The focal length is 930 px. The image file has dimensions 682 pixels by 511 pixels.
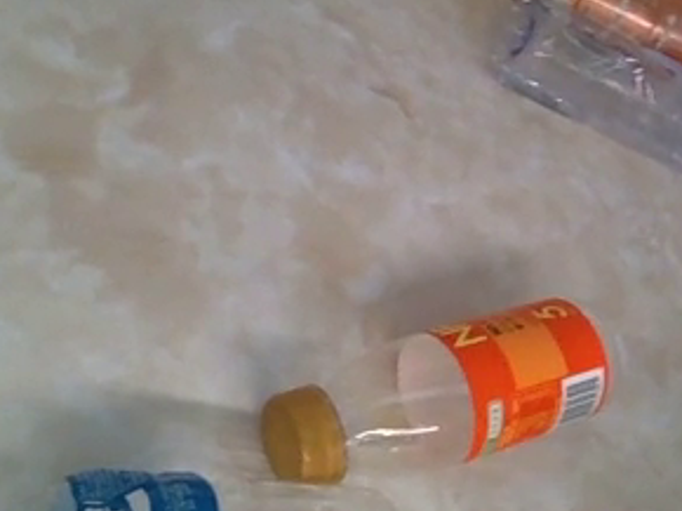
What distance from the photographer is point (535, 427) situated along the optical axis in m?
0.39

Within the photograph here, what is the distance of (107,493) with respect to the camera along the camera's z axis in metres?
0.31

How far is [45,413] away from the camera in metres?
0.35

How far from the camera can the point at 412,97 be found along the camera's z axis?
0.49 meters

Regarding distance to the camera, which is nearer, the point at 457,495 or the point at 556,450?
the point at 457,495

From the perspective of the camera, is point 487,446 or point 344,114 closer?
point 487,446

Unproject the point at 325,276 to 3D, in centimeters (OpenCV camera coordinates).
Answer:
(-0.7, 0.9, 42.8)

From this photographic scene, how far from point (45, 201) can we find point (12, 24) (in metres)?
0.08

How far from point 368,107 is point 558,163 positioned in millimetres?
126

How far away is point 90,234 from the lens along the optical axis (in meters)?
0.38

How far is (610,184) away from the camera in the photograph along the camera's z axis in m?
0.54

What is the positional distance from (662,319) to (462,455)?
0.676 feet

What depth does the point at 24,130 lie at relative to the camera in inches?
14.98

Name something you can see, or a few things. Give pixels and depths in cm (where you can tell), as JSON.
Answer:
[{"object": "clear bottle", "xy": [617, 88]}, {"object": "brown-label bottle", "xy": [640, 12], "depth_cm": 52.5}, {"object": "orange-label bottle", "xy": [499, 380], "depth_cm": 38.2}]

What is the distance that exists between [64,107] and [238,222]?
8.9 cm

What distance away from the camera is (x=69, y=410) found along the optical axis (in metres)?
0.36

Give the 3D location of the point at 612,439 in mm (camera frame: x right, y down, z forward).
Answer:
(142, 95, 482)
